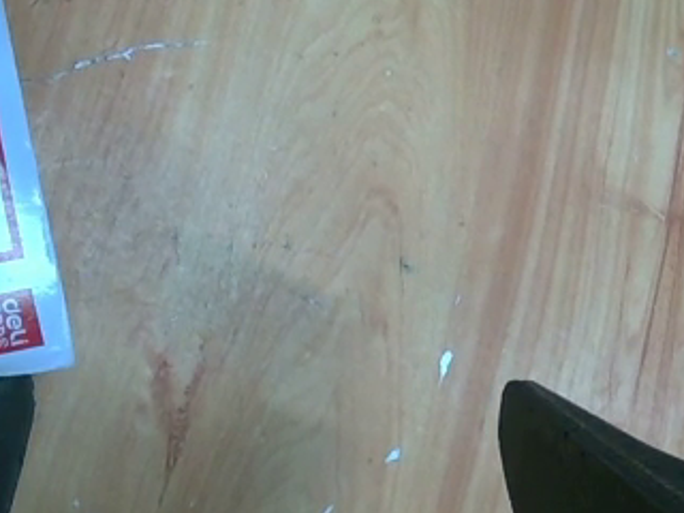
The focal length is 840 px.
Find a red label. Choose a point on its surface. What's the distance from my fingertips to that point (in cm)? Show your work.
Where the fingertips would meet: pixel (254, 389), depth ≈ 14.9 cm
Red label: pixel (5, 319), depth ≈ 14.0 cm
Forward = object depth − fingertip depth = 14.0 − 14.9 = -0.9 cm
Right of the fingertips ≈ -4.2 cm
Down from the fingertips ≈ -1.3 cm
Distance = √(forward² + right² + down²) = √((-0.9)² + (-4.2)² + (-1.3)²) = 4.5 cm
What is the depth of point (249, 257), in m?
0.178
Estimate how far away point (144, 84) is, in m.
0.168
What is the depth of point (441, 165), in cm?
20.4
